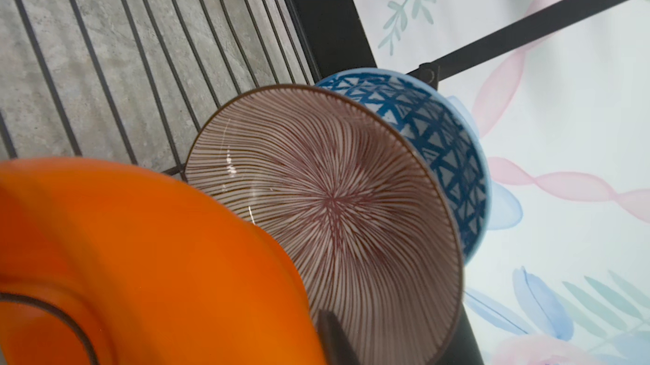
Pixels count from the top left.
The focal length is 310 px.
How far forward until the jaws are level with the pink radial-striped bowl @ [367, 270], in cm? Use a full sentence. The fingertips would come level with the pink radial-striped bowl @ [367, 270] after a forward move of 2.4 cm.
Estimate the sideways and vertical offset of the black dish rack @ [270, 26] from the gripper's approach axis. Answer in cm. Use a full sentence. To center the black dish rack @ [270, 26] on the tool axis, the gripper moves 0.7 cm to the left and 5.6 cm up.
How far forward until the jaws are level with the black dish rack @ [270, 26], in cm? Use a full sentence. The fingertips would come level with the black dish rack @ [270, 26] after a forward move of 20.0 cm.
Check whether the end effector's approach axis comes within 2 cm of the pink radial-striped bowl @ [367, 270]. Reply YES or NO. NO
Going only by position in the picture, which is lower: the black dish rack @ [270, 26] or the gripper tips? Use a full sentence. The gripper tips are lower in the picture.
